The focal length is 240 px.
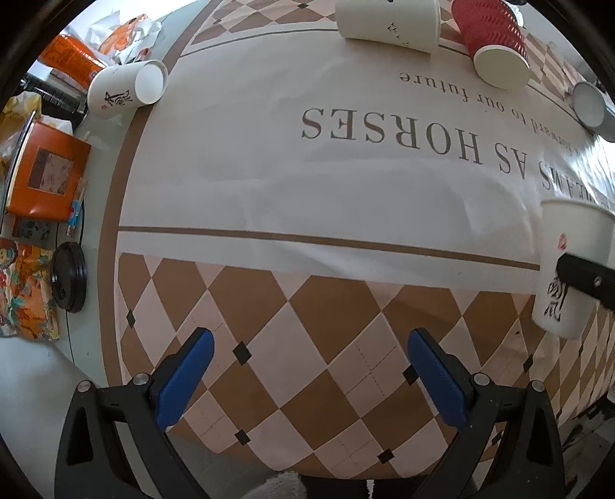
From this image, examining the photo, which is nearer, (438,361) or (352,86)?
(438,361)

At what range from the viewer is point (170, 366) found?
0.245 feet

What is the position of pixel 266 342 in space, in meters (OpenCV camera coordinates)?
(-0.029, 0.057, 0.153)

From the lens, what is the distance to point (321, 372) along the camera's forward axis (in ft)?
0.48

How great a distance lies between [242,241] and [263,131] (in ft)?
0.28

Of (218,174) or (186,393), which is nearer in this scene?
(186,393)

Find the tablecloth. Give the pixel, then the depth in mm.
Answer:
(308,184), 153 mm

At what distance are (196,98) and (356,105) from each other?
15.1 cm

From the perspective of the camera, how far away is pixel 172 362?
77 mm

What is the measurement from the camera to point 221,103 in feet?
0.55

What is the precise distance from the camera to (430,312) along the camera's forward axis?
0.460 feet

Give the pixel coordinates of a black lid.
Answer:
(69, 280)

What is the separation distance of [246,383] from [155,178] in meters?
0.19

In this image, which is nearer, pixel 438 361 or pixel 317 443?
pixel 438 361

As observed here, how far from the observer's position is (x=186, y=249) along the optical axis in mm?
164

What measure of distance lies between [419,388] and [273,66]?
0.29 m

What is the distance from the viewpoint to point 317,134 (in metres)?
0.15

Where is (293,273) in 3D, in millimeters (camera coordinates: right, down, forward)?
(-10, 9, 153)

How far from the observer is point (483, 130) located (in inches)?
5.36
